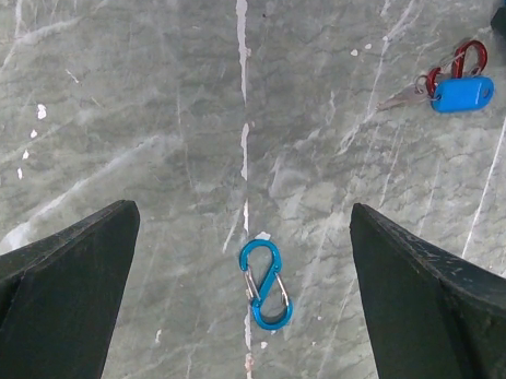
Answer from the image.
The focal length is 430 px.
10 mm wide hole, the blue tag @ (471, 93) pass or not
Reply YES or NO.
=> NO
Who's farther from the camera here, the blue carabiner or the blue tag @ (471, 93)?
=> the blue tag
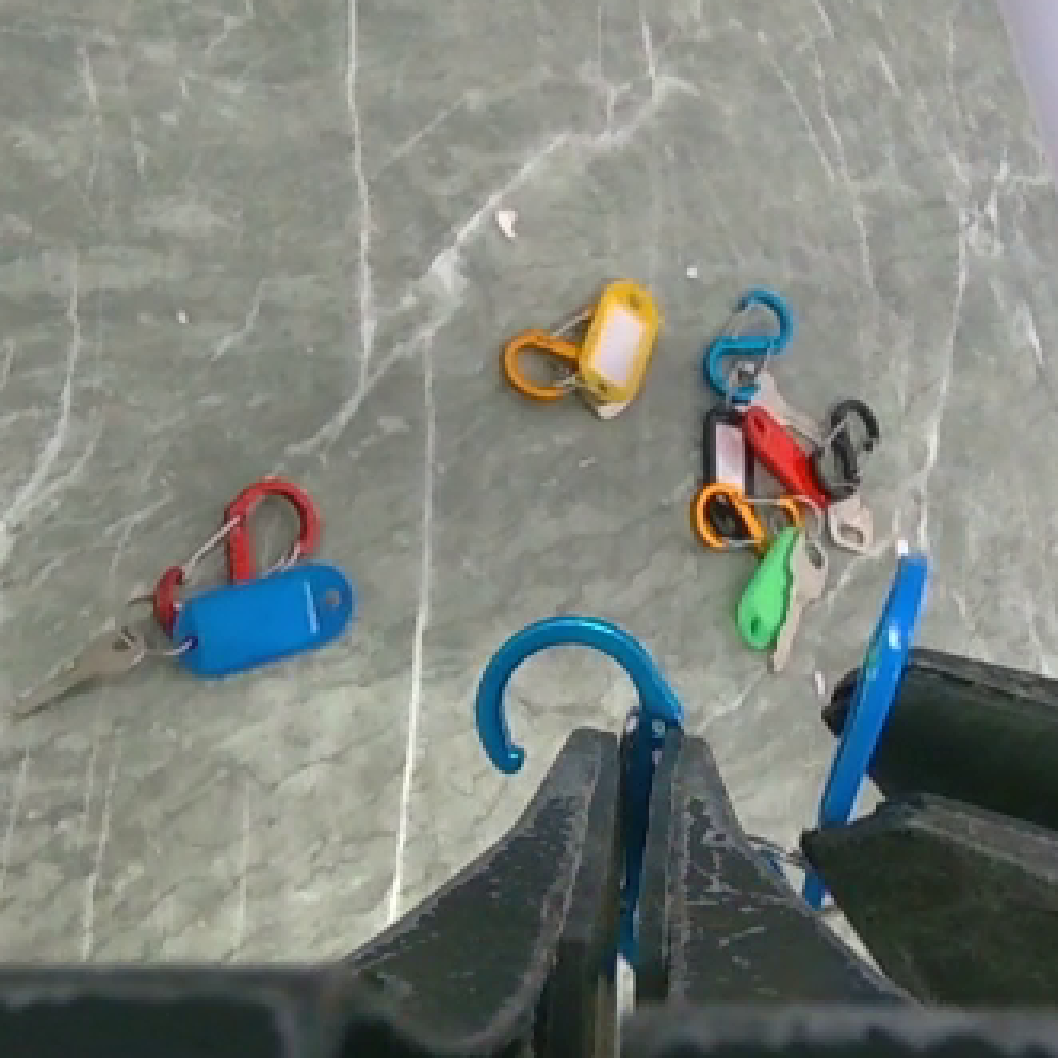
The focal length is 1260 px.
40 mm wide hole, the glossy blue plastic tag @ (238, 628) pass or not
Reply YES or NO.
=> YES
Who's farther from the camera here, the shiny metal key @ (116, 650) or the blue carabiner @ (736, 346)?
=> the blue carabiner
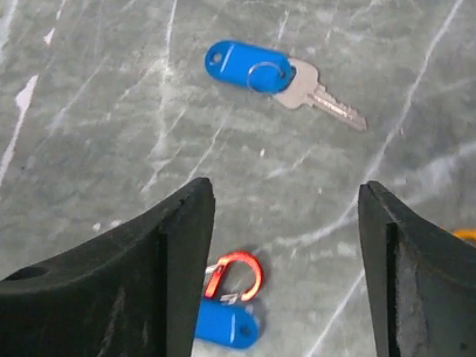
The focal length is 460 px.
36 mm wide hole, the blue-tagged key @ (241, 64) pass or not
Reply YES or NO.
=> YES
